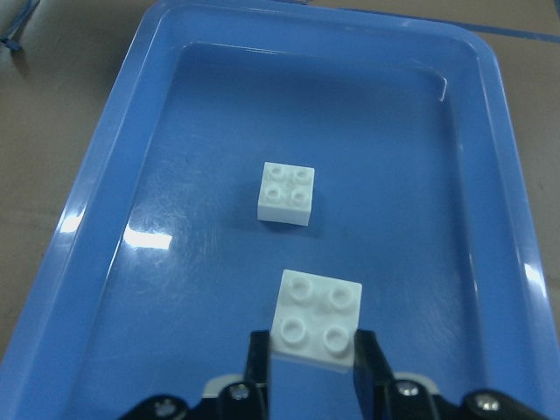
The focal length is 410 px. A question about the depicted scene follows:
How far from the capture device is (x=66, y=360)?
207 millimetres

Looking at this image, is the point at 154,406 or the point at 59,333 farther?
the point at 59,333

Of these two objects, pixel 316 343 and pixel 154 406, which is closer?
pixel 154 406

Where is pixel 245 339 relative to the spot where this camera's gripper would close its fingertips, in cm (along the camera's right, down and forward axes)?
(-3.2, 1.3, 6.4)

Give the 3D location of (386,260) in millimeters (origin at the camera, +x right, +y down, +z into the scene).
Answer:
(65, 31, 252)

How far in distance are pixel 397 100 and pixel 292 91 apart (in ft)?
0.27

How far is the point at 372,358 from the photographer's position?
134mm

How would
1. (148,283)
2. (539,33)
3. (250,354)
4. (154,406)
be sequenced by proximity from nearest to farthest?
(154,406), (250,354), (148,283), (539,33)

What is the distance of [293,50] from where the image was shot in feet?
1.09

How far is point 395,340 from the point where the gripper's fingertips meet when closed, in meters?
0.09

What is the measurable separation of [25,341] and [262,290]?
119 millimetres

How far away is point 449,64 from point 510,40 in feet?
0.29

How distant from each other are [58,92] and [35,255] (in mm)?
132

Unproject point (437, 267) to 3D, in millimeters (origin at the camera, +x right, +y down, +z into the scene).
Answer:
(96, 35, 251)

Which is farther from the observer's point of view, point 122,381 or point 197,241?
point 197,241

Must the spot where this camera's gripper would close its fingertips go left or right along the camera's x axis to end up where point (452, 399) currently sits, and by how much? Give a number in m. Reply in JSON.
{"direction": "right", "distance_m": 0.079}

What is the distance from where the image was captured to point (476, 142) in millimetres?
279

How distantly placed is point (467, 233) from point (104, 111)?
245 mm

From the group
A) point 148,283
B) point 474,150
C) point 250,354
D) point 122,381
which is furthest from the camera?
point 474,150

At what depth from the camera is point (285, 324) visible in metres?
0.15

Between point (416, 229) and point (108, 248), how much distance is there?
0.19 metres

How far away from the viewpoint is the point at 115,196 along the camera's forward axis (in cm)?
25.0

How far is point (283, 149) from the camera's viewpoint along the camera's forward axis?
288mm

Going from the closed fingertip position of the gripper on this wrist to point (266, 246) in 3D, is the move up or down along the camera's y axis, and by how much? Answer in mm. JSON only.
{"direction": "up", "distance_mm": 35}

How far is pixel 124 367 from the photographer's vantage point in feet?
0.70

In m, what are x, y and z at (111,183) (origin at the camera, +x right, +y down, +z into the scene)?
(-0.103, -0.016, 0.247)

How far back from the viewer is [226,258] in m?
0.25
